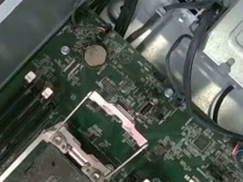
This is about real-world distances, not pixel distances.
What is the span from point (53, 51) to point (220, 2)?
145 mm

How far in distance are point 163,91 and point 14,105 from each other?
13.4cm

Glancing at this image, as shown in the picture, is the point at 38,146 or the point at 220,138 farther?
the point at 220,138

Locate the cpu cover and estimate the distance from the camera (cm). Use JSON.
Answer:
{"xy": [110, 121], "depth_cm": 33.6}

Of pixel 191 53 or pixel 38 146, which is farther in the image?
pixel 38 146

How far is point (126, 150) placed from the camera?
13.23 inches

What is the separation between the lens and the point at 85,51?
337 millimetres

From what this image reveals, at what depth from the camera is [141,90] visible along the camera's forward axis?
0.34 metres

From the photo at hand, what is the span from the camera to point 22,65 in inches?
13.03

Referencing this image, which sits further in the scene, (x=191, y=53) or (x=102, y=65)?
(x=102, y=65)

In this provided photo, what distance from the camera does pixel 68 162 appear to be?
0.33m

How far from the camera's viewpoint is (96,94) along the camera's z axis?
301mm

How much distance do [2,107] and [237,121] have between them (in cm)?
21.7

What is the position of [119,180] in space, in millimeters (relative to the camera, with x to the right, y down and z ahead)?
(-3, 80, 332)

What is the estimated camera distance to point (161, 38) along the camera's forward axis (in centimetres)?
36.5

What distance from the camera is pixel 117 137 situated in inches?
13.22

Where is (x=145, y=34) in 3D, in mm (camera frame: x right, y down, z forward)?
(22, -54, 364)

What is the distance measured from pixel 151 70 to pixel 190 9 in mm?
67
